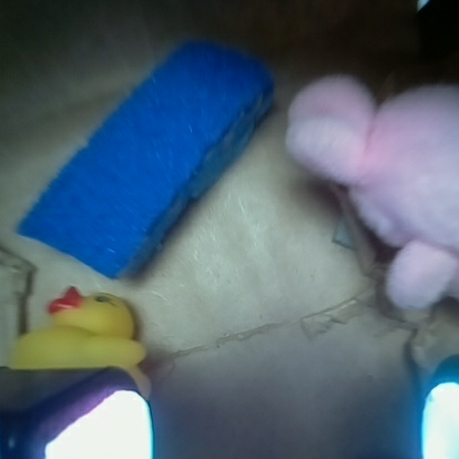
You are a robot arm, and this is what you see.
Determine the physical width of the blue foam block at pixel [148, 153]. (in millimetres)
Approx. 31 mm
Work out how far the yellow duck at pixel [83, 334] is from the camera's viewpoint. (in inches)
Approx. 3.3 in
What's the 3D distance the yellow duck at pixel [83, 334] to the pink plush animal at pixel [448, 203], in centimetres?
Approx. 8.5 cm
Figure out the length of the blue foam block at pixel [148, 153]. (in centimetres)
Approx. 6.9 cm
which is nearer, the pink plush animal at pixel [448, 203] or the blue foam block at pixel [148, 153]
The pink plush animal
